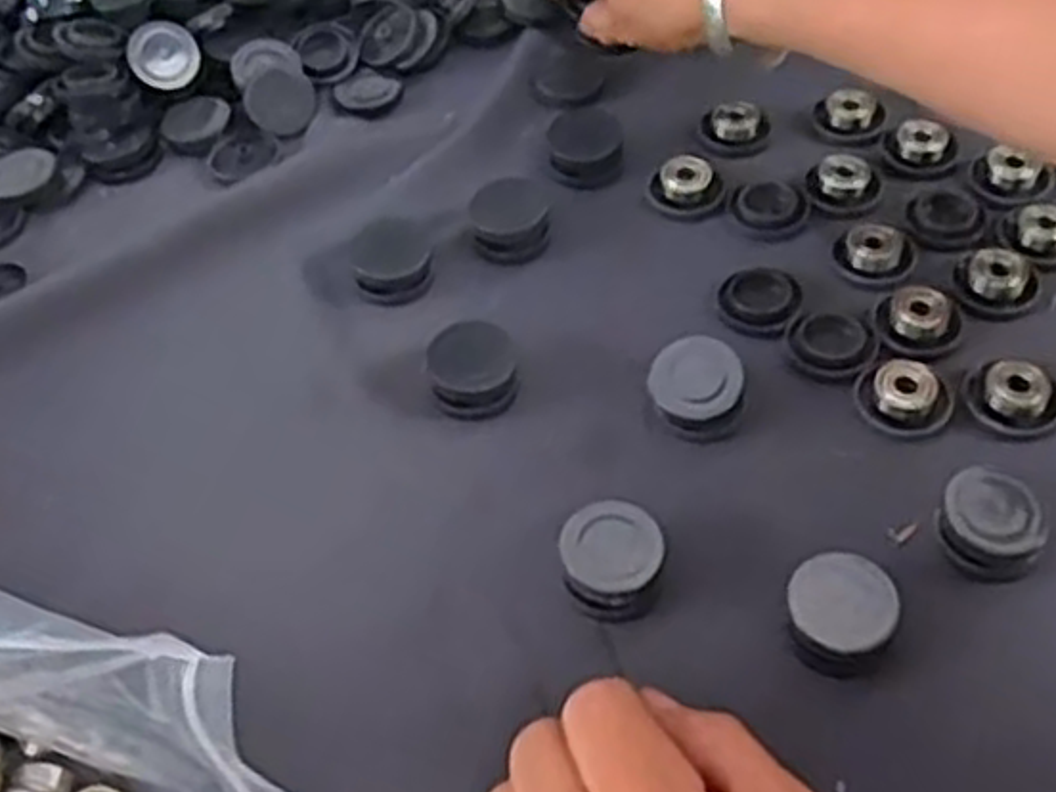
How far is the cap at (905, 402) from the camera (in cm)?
44.4
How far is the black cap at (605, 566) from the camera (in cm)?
40.3
